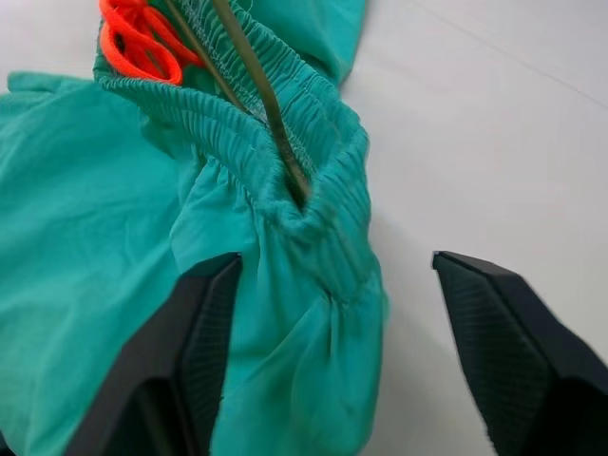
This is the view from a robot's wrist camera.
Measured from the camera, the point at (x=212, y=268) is 8.6 cm away.
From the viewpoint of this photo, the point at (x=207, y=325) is 7.1 cm away.
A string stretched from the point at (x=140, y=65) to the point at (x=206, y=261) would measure 14.8 cm.
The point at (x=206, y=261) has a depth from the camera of 9.1 cm.
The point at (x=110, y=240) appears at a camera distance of 18.5 cm.
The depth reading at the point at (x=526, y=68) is 29.9 cm.
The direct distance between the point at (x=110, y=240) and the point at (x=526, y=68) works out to 32.8 cm.
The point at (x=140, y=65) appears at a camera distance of 19.1 cm.
